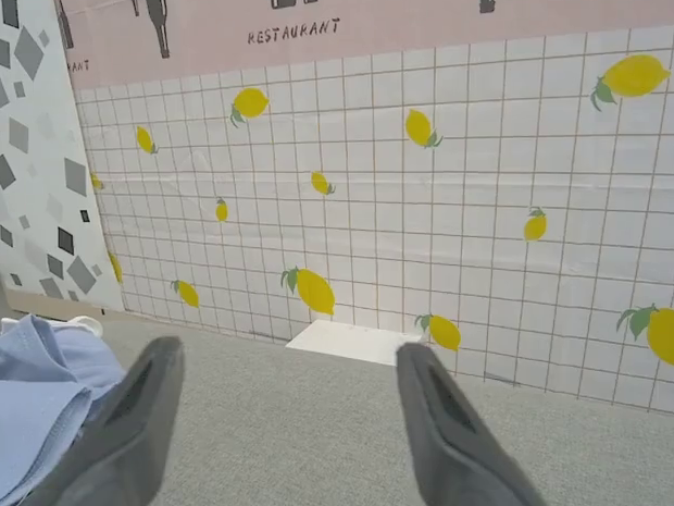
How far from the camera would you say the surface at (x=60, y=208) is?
51.6 in
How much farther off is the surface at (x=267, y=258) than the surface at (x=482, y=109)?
9.7 in
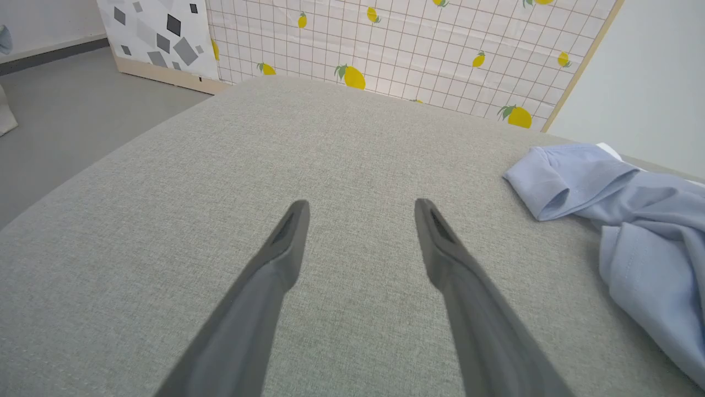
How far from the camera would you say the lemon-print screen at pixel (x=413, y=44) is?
33.4 in
